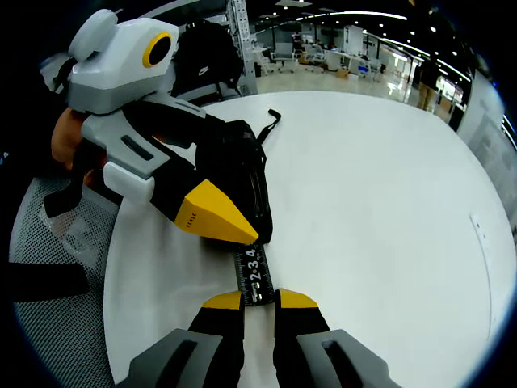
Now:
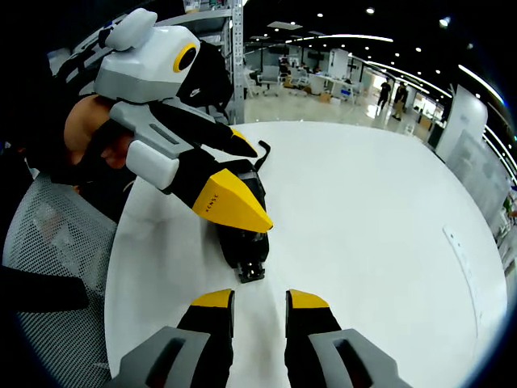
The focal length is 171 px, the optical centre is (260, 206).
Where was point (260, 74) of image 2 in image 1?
[273, 52]
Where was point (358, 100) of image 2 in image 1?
[376, 77]
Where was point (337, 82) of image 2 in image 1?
[353, 58]
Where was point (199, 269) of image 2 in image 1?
[195, 250]
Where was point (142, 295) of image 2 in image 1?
[138, 279]
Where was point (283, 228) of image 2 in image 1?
[293, 203]
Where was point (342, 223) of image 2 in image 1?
[362, 199]
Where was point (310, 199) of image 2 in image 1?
[326, 170]
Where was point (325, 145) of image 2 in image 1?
[343, 115]
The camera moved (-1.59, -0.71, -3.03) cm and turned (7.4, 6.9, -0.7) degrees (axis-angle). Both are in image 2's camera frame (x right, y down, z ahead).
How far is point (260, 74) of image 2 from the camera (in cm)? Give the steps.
In image 1: (273, 52)
Lens distortion: too large to triangulate
Estimated depth ≈ 347.0 cm
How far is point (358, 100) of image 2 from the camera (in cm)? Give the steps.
In image 1: (376, 77)
Lens distortion: too large to triangulate
Estimated depth ≈ 353.4 cm
